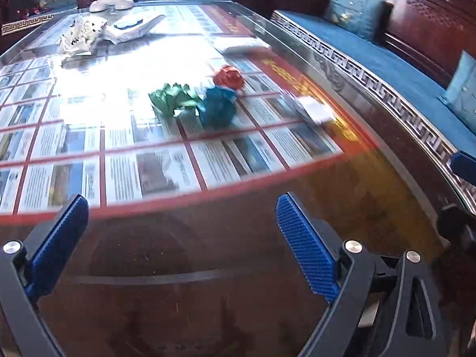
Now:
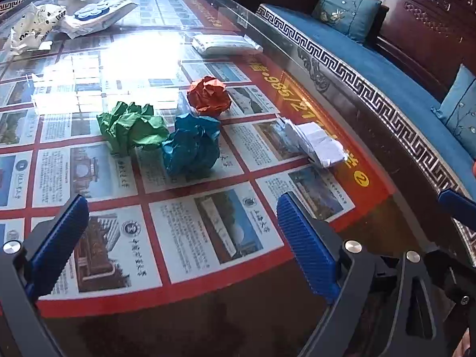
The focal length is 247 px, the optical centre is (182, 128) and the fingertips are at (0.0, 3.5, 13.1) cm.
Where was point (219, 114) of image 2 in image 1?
[236, 89]
